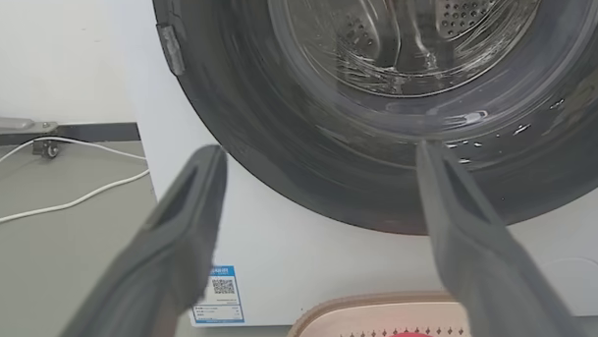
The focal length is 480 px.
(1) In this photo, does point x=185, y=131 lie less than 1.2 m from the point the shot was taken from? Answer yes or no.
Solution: Yes
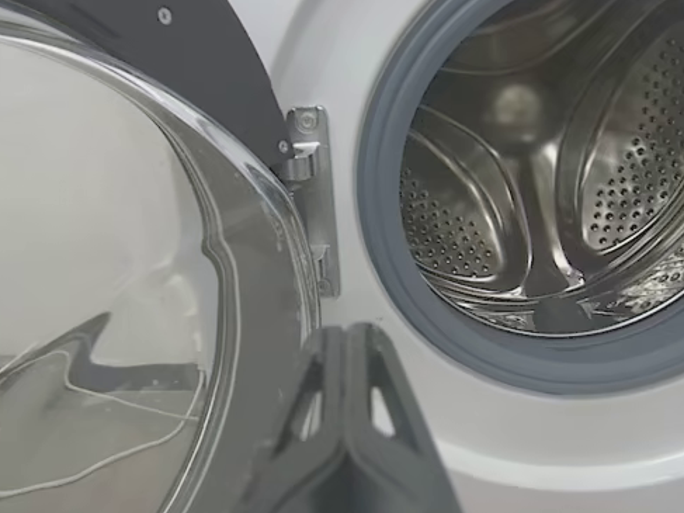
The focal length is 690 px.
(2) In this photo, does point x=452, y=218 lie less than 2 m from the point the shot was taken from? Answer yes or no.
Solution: Yes
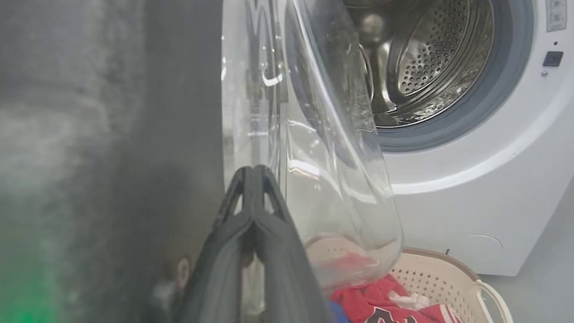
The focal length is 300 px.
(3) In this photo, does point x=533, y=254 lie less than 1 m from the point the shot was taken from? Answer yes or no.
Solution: Yes
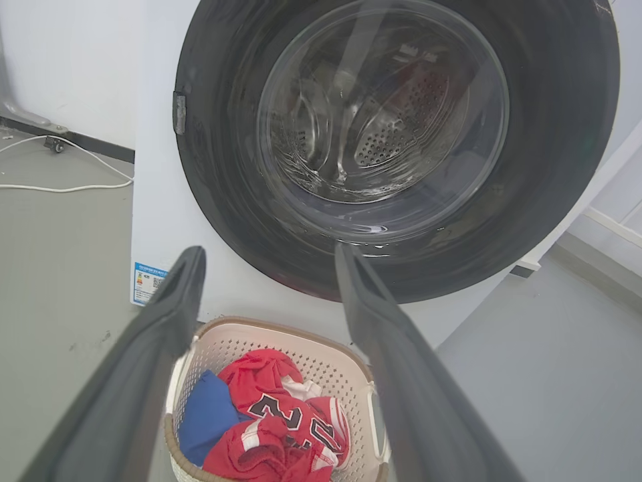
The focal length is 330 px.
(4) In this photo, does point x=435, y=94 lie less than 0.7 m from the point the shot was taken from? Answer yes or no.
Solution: Yes
